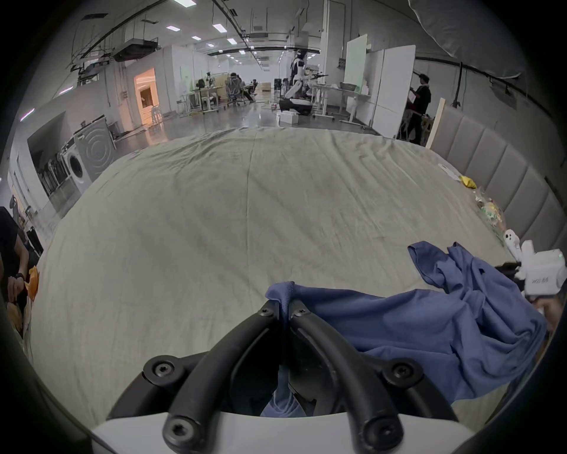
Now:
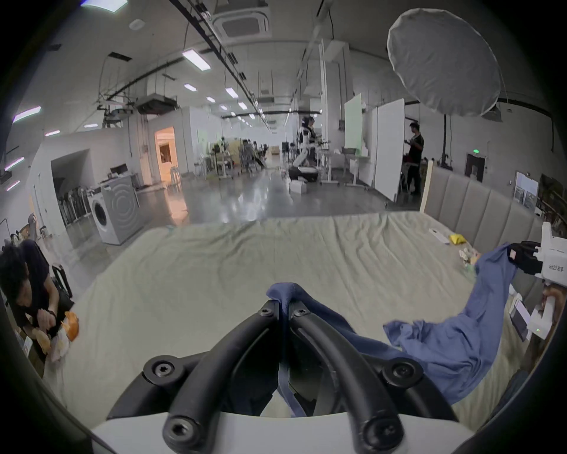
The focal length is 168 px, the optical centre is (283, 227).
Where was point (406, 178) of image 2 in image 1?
[406, 125]
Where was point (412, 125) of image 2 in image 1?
[420, 76]
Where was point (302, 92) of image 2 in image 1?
[300, 30]
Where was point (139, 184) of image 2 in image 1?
[119, 132]
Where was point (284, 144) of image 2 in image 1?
[277, 80]
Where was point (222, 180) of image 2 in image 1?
[206, 114]
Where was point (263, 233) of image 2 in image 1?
[241, 137]
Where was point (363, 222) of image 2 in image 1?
[364, 138]
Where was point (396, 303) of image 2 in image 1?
[418, 223]
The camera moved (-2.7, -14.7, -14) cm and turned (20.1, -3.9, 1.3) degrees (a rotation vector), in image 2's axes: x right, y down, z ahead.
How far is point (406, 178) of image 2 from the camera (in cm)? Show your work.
Match in image 1: (406, 125)
Lens distortion: too large to triangulate
Depth ≈ 331.2 cm
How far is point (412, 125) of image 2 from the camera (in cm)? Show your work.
Match in image 1: (420, 76)
Lens distortion: too large to triangulate
Depth ≈ 272.7 cm
